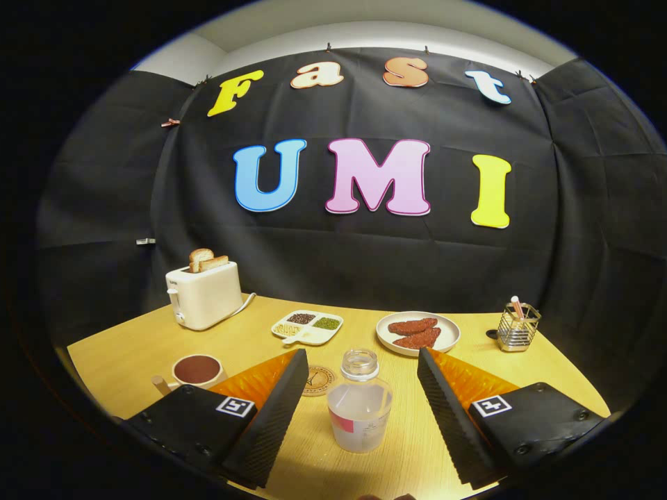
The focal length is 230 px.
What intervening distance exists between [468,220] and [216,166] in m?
1.014

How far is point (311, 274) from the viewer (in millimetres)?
774

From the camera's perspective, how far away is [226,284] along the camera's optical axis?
22.71 inches

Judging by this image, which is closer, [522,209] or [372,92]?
[522,209]

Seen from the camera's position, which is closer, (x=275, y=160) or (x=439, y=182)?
(x=439, y=182)

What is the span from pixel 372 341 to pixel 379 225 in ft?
1.366

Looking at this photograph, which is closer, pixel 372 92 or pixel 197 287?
pixel 197 287

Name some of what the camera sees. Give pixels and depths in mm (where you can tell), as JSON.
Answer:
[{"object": "round patterned coaster", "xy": [319, 380], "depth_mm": 304}, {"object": "pale wooden table", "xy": [126, 347]}, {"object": "white toaster", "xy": [203, 294], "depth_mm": 492}]

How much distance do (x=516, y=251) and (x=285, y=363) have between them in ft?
2.676

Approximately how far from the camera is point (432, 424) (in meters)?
0.188

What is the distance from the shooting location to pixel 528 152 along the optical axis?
544 millimetres

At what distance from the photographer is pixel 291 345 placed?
428 mm

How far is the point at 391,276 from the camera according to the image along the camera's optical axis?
27.98 inches

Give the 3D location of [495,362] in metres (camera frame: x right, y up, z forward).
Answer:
(0.300, -0.249, 0.300)

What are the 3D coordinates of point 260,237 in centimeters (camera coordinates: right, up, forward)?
(-26.7, 5.2, 80.6)

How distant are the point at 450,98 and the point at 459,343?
948 millimetres

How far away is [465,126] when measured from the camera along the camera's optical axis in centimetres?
59.9

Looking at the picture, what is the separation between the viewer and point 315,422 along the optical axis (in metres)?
0.213
